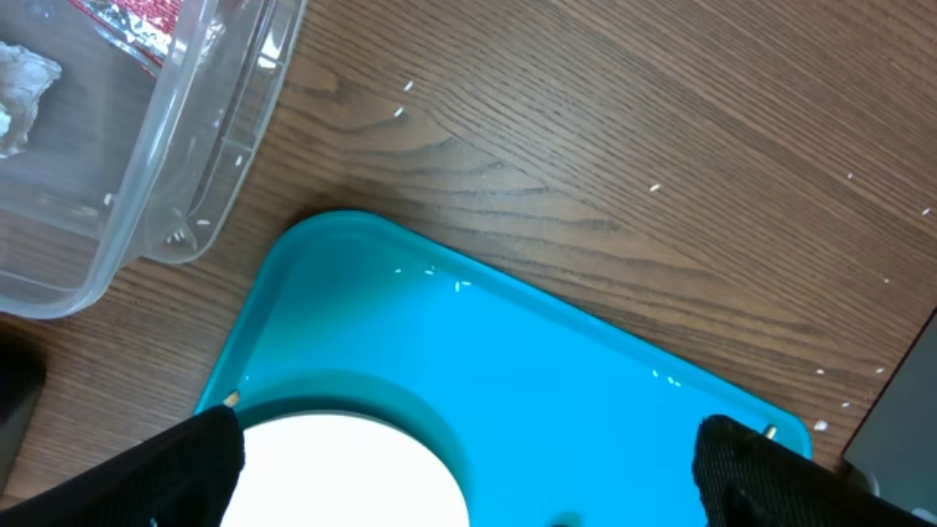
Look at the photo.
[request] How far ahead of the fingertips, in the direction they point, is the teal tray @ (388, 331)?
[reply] I'd say 16.9 cm.
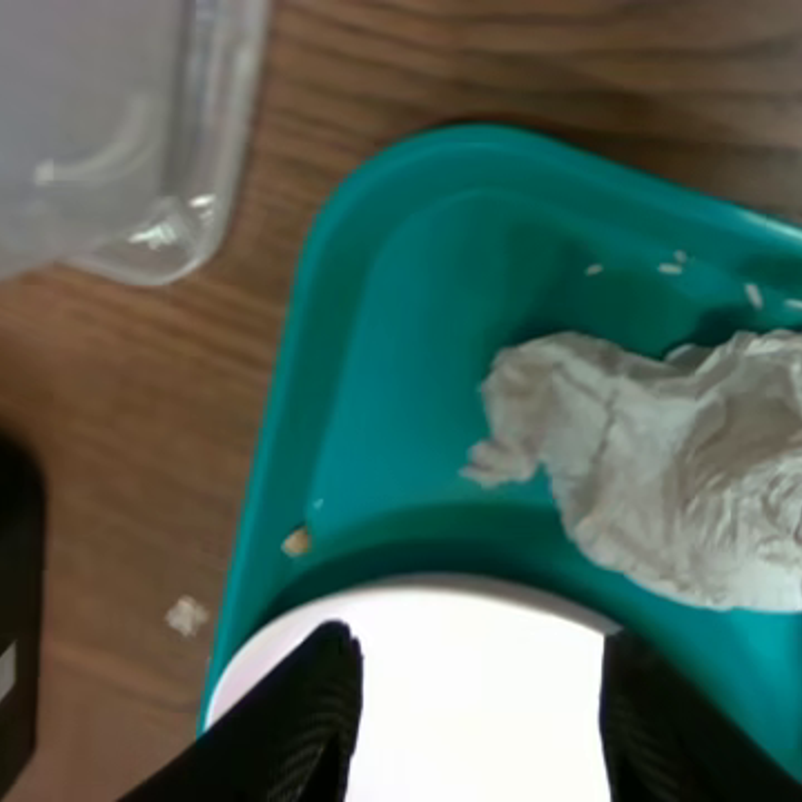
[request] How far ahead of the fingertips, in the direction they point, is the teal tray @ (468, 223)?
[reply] I'd say 11.0 cm.
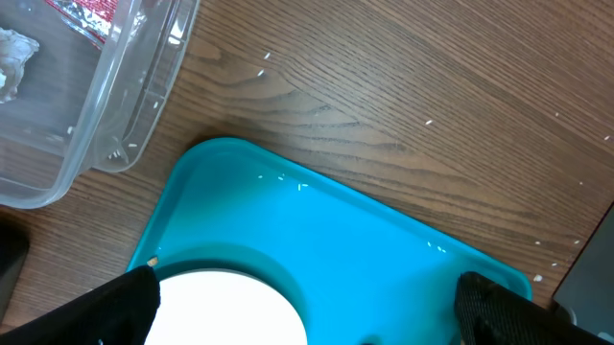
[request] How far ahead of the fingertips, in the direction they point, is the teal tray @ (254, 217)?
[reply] I'd say 16.9 cm.
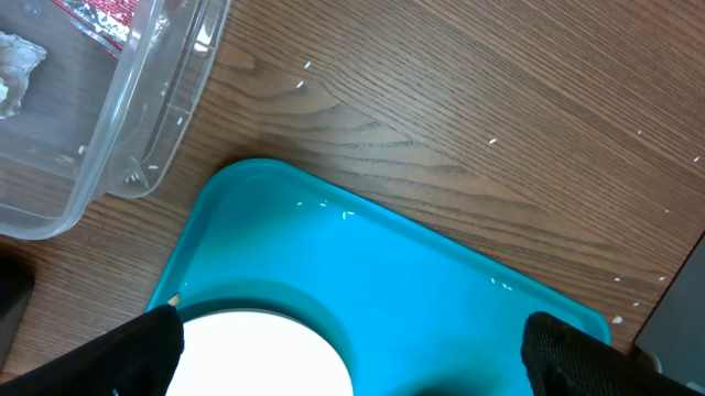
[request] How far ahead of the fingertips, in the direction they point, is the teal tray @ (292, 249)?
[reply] I'd say 16.9 cm.
